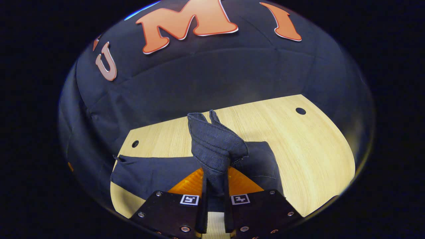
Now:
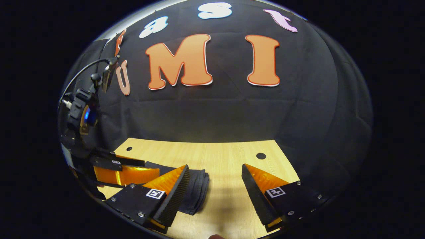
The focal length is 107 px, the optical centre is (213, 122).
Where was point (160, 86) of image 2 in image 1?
[162, 45]
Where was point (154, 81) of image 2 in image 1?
[152, 43]
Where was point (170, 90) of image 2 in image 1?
[177, 46]
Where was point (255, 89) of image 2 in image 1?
[284, 41]
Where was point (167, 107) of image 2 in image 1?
[176, 70]
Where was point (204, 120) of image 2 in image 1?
[231, 77]
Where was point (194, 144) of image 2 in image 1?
[220, 112]
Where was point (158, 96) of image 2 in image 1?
[160, 59]
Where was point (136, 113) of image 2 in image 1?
[132, 95]
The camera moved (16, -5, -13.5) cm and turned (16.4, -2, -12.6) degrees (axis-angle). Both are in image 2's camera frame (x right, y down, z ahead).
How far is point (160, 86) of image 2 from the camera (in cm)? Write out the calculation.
Same point in image 1: (162, 45)
Lens distortion: too large to triangulate
Estimated depth ≈ 47.1 cm
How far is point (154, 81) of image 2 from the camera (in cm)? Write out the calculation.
Same point in image 1: (152, 43)
Lens distortion: too large to triangulate
Estimated depth ≈ 45.8 cm
